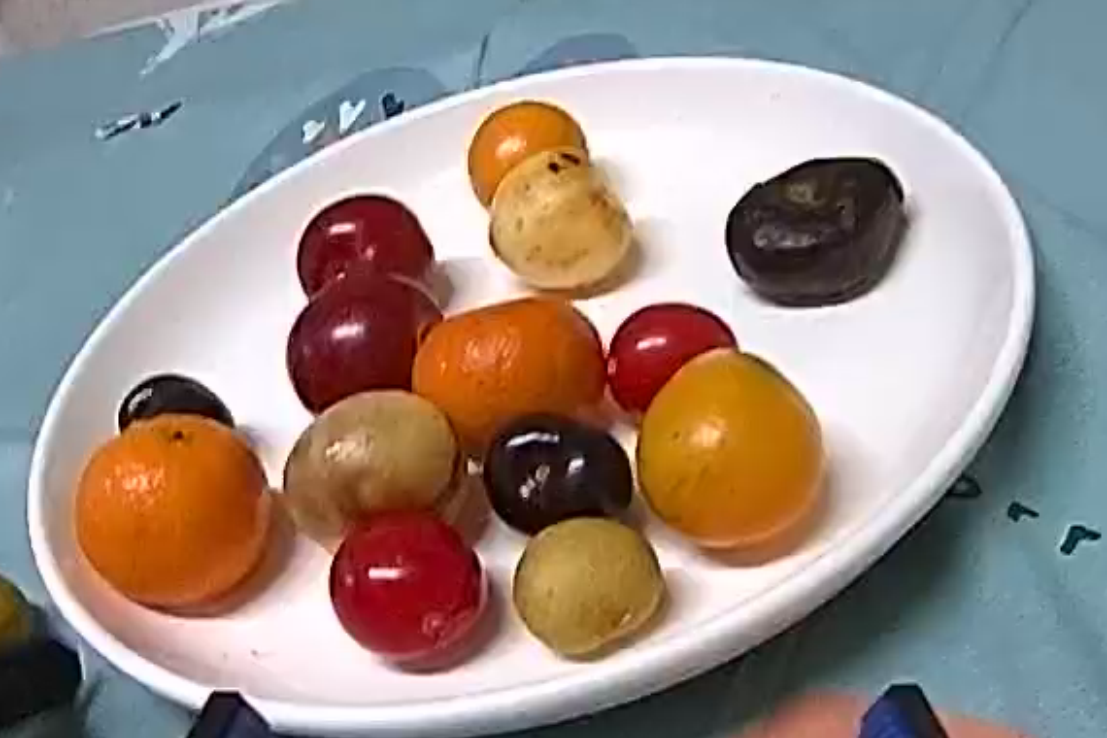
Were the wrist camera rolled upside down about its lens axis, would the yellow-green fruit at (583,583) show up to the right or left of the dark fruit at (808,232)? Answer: right
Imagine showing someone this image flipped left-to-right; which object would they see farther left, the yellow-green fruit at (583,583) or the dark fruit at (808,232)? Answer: the dark fruit
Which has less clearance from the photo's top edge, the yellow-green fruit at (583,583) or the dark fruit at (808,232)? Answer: the dark fruit
